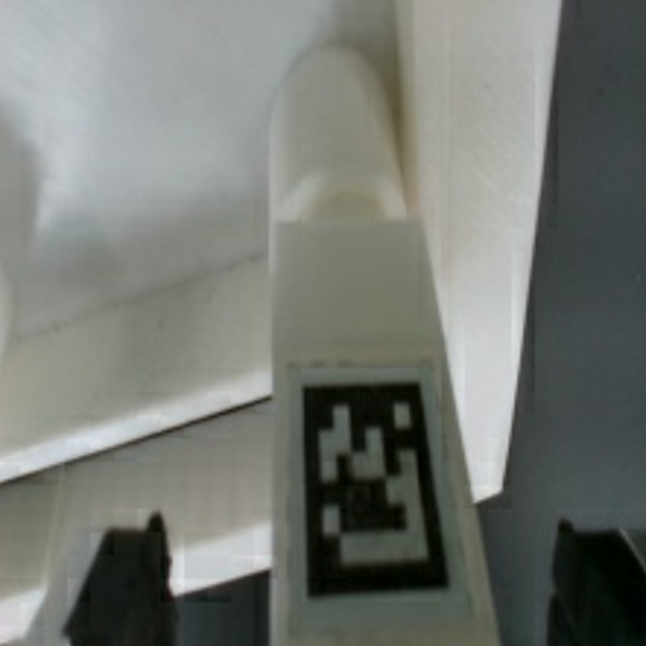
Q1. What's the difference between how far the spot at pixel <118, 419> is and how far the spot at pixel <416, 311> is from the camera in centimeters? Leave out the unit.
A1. 5

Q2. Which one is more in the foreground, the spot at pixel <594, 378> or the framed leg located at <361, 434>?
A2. framed leg located at <361, 434>

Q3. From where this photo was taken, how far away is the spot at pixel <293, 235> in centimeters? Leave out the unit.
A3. 9

